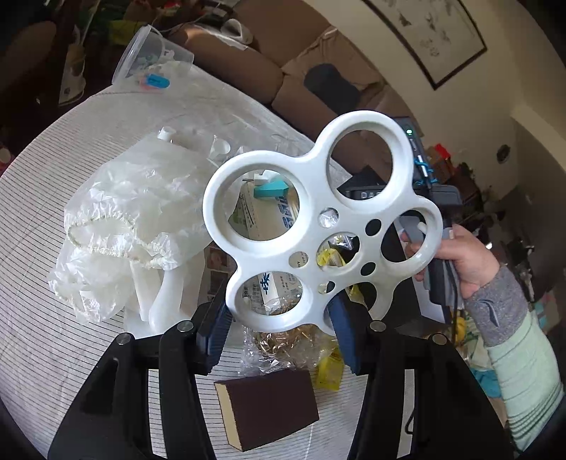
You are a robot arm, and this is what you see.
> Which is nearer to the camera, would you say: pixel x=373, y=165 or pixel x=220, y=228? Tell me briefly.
Pixel x=220, y=228 is nearer.
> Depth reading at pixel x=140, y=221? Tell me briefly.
Approximately 4.6 inches.
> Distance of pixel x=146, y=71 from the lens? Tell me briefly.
10.1 inches or so.
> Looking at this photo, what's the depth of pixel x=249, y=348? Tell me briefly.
The depth is 6.3 inches.
